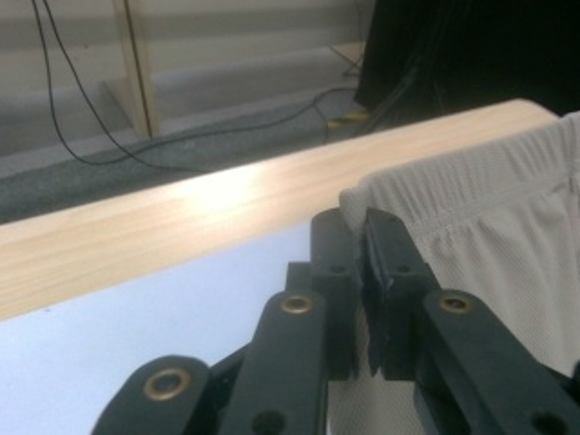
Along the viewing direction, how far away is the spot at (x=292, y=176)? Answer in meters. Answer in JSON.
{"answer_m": 0.363}

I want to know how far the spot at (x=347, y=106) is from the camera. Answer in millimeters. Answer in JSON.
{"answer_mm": 1775}

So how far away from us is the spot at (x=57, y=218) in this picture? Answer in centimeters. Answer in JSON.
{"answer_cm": 30.2}

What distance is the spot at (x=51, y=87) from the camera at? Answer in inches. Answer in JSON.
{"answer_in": 45.6}

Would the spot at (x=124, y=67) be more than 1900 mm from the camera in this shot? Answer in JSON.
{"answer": false}

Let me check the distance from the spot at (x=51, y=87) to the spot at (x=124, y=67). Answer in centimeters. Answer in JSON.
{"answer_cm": 20.9}

